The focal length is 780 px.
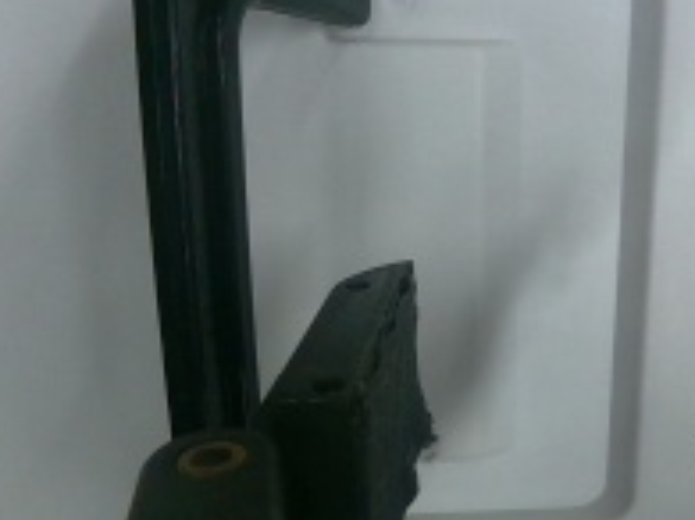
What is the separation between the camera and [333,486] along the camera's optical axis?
0.254ft

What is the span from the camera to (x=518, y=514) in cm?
15.6

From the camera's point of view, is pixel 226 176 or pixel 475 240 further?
pixel 475 240

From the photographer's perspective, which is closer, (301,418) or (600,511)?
(301,418)

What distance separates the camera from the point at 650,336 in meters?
0.14

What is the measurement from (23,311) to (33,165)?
0.03 m

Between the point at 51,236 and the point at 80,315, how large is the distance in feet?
0.05

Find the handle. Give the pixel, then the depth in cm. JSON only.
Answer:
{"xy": [194, 179], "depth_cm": 10.4}

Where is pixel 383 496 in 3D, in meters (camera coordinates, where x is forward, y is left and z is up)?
(0.083, -0.004, -0.025)

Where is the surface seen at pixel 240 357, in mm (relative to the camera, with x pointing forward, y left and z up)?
(93, 12, -11)

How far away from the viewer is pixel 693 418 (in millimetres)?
147

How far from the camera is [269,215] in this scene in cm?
14.8

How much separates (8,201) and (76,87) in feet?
0.08

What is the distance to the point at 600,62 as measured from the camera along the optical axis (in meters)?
0.14

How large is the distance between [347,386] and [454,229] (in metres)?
0.07

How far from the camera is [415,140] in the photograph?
143 millimetres

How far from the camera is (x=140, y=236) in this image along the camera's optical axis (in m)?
0.15
